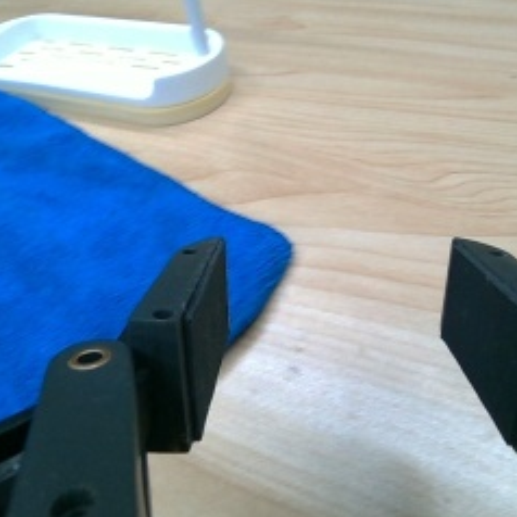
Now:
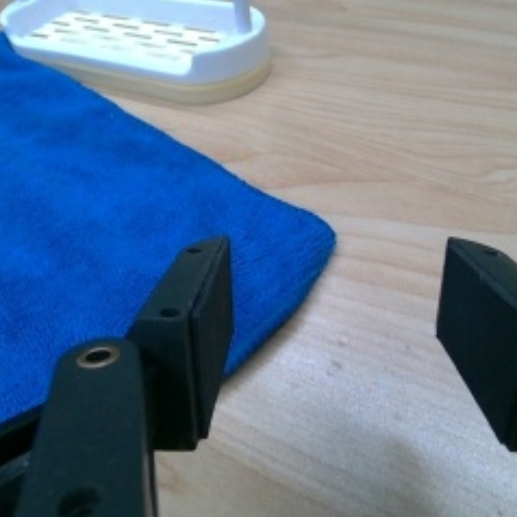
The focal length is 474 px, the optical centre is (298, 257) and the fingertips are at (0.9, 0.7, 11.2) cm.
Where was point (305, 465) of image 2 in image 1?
[264, 467]
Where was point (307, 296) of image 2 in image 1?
[265, 305]
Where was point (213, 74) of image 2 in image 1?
[176, 96]
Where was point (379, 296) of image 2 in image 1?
[334, 302]
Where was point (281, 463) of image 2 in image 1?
[241, 467]
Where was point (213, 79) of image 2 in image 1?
[176, 101]
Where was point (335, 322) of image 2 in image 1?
[293, 329]
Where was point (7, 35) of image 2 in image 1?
out of view
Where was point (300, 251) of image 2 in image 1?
[258, 263]
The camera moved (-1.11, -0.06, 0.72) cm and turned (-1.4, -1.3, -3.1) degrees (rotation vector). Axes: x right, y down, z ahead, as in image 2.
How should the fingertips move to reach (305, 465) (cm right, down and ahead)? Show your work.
Same point in image 1: (264, 467)
Lens distortion: small
With the camera's turn undone = (264, 467) rotated by (1.4, 1.3, 3.1) degrees = (264, 451)
Shift in x = 264 - 305 = -41 px
Pixels from centre = 264 - 298 = -34 px
Depth = (focal length · move right - pixels from centre · move ahead) / shift = (474 · (-1.11) - (-34) · 0.72) / (-41) = (-526.14 - (-24.48)) / (-41) = -501.66 / (-41) = 12.2 cm
Right of the camera = (x - centre x) · depth / focal length = (305 - 298) · 12.2 / 474 = 0.2 cm
Down from the camera = (y - centre y) · depth / focal length = (465 - 257) · 12.2 / 474 = 5.4 cm
Offset = (right, down, depth) - fingertips = (0.2, 5.4, 12.2) - (0.9, 0.7, 11.2) = (-0.7, 4.7, 1.0) cm
Between the fingers? no
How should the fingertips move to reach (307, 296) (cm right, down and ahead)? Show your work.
Same point in image 1: (265, 305)
Lens distortion: small
With the camera's turn undone = (265, 305) rotated by (1.4, 1.3, 3.1) degrees = (274, 292)
Shift in x = 274 - 307 = -33 px
Pixels from centre = 274 - 298 = -24 px
Depth = (focal length · move right - pixels from centre · move ahead) / shift = (474 · (-1.11) - (-24) · 0.72) / (-33) = (-526.14 - (-17.28)) / (-33) = -508.86 / (-33) = 15.4 cm
Right of the camera = (x - centre x) · depth / focal length = (307 - 298) · 15.4 / 474 = 0.3 cm
Down from the camera = (y - centre y) · depth / focal length = (296 - 257) · 15.4 / 474 = 1.3 cm
Offset = (right, down, depth) - fingertips = (0.3, 1.3, 15.4) - (0.9, 0.7, 11.2) = (-0.6, 0.6, 4.2) cm
Between the fingers? no
